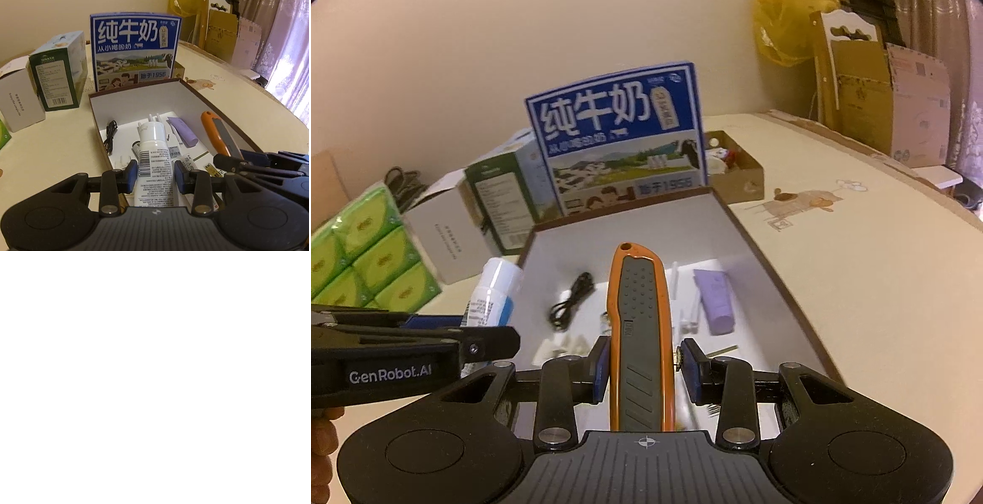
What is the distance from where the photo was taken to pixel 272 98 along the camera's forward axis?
0.676 meters

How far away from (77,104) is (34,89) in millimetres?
153

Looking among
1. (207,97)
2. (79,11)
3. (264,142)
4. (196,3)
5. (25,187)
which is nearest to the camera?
(25,187)

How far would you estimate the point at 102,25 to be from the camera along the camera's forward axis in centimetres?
28.8

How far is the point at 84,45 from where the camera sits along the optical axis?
1.803 feet

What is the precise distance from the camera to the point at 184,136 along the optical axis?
15.51 inches

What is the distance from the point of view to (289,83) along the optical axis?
111.1 cm

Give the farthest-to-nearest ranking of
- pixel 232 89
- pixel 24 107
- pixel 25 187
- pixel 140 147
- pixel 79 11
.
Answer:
pixel 79 11 > pixel 232 89 > pixel 24 107 > pixel 25 187 > pixel 140 147

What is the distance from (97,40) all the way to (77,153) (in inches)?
10.50

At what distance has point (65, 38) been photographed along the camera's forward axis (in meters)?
0.411

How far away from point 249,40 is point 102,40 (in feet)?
3.520

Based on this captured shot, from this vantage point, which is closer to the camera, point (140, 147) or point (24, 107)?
point (140, 147)

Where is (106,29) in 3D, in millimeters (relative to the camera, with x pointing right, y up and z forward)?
(-108, 213, 298)

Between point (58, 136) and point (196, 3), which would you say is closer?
point (58, 136)

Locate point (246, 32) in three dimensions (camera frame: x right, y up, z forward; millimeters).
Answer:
(631, 639, 818)

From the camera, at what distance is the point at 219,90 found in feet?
2.096

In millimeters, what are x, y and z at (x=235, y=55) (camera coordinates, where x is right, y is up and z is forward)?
(553, 477, 912)

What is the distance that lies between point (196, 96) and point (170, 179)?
285mm

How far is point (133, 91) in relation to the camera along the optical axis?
14.84 inches

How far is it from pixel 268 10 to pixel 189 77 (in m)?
1.337

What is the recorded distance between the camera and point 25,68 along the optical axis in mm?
288

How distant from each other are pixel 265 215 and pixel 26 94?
0.506 meters
